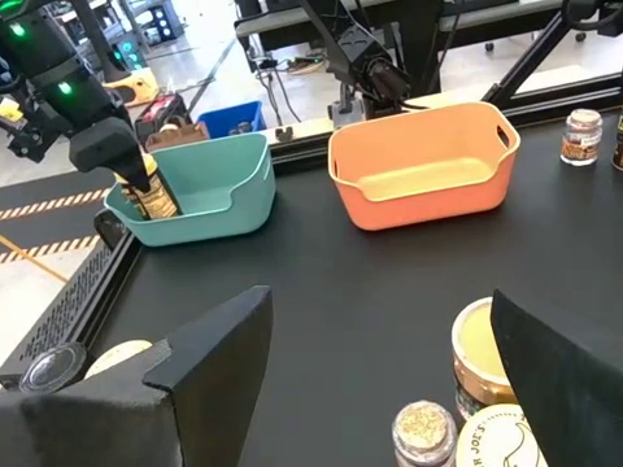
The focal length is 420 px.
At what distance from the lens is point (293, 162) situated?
2.167 feet

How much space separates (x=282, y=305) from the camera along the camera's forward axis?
0.44m

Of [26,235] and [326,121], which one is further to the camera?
[26,235]

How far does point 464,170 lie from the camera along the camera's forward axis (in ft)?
1.78

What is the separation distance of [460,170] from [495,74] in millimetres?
2401

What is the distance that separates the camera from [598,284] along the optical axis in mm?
358

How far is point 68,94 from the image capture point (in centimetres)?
44.9

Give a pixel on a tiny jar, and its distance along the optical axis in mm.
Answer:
(422,428), 246 mm

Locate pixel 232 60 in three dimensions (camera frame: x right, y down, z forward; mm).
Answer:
(-735, -1641, 4062)

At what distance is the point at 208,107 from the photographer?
3.24 metres

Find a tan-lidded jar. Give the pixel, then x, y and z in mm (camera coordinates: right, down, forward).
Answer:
[483,350], at (92, 63, 217)

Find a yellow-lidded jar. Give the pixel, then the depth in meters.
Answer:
(508, 445), 0.181 meters

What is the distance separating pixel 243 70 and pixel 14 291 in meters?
2.48

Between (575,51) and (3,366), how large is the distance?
3.43 metres

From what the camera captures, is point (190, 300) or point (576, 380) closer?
point (576, 380)

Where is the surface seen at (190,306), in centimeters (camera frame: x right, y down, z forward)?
(-13.3, 8.1, 47.7)

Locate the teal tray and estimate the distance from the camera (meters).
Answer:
(208,195), 0.653 meters

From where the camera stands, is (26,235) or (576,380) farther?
(26,235)

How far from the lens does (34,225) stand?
267.7 centimetres

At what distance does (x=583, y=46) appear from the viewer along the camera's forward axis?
279.5 cm

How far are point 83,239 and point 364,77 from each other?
2.26m
